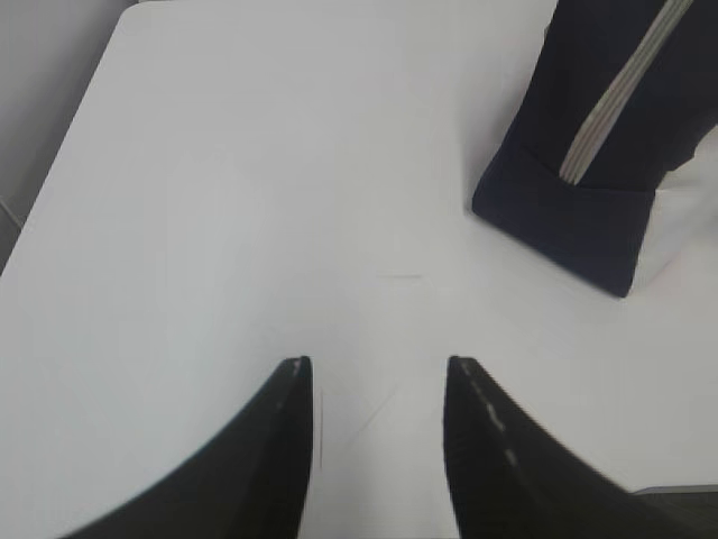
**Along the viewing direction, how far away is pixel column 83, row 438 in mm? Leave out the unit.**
361

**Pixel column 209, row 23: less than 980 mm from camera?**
yes

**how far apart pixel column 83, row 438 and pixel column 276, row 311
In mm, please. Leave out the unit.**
149

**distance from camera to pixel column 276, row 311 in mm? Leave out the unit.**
412

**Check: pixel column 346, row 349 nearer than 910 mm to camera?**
yes

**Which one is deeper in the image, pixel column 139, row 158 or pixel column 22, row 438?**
pixel column 139, row 158

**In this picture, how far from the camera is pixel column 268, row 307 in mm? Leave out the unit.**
415

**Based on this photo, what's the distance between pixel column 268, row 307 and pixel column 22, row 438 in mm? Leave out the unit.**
178

